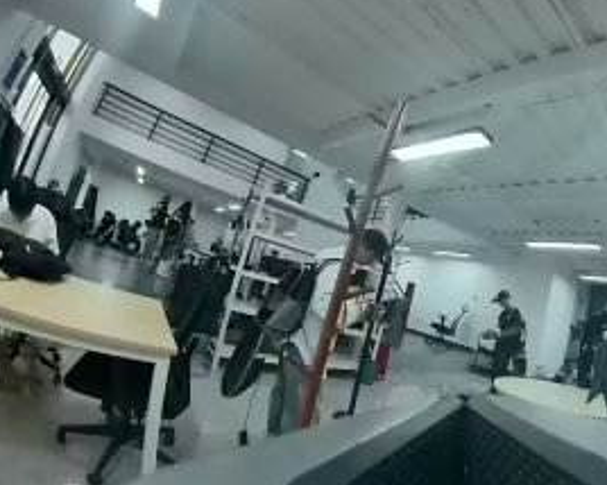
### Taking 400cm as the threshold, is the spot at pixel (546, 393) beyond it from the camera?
Nope

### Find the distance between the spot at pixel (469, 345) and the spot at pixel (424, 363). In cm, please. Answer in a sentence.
The spot at pixel (469, 345) and the spot at pixel (424, 363) are 74.6cm apart.

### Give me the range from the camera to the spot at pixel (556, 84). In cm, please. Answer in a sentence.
In camera coordinates, the spot at pixel (556, 84) has a depth of 162.3cm.

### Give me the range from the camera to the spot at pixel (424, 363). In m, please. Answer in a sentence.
The spot at pixel (424, 363) lies at roughly 4.631m from the camera.

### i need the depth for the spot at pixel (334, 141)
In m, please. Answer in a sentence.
The spot at pixel (334, 141) lies at roughly 4.086m from the camera.

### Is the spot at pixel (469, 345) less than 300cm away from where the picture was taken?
Nope

